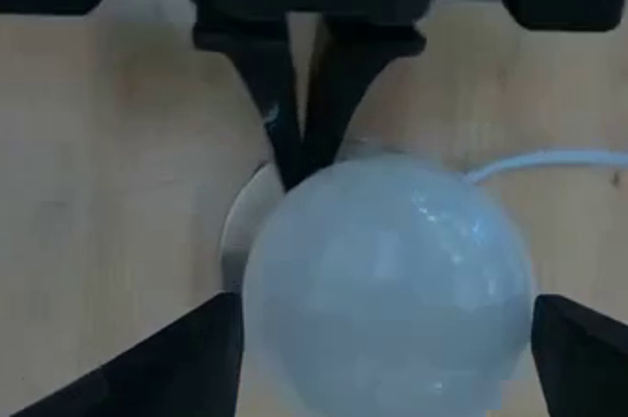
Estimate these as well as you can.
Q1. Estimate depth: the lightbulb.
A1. 117 mm

